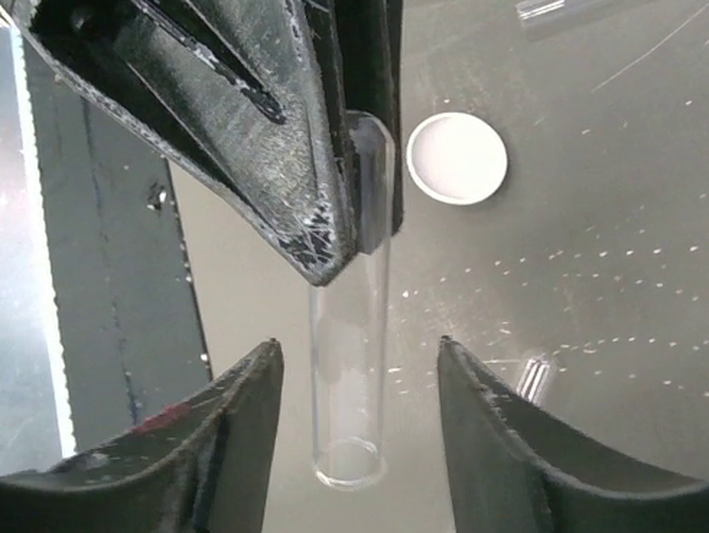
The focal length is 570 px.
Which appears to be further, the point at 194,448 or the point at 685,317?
the point at 685,317

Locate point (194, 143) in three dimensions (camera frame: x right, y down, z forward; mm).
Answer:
(-35, -26, 124)

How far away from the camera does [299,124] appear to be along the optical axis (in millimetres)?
111

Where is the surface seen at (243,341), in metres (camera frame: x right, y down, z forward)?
(-0.068, 0.046, 0.346)

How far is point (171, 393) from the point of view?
35.8 centimetres

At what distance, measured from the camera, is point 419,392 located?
11.63 inches

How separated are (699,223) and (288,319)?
0.726ft

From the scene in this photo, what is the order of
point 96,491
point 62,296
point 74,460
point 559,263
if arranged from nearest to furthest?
point 96,491 < point 74,460 < point 559,263 < point 62,296

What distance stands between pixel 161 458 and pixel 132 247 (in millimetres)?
343

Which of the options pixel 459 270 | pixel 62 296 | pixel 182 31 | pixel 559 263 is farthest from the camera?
pixel 62 296

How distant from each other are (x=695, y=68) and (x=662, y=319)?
124 millimetres

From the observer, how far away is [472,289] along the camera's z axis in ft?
0.964

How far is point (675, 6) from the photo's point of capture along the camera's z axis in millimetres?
278

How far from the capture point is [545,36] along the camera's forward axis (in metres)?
0.303

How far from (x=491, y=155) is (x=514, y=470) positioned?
24.5cm

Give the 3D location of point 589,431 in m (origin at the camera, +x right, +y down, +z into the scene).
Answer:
(0.110, 0.077, 0.258)

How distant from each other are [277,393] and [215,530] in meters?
0.058

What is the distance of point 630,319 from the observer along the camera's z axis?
0.260 metres

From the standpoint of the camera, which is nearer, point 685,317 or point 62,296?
point 685,317

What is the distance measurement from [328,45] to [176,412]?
2.84 inches

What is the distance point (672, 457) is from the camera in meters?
0.242

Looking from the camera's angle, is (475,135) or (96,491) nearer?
(96,491)

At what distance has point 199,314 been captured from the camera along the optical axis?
0.365 m
